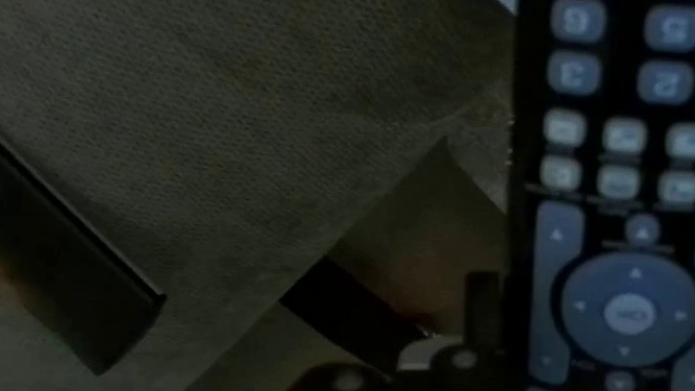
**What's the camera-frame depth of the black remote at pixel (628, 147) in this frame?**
115 mm

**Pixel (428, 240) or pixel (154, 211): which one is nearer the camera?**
pixel (154, 211)

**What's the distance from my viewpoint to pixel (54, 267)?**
320 mm

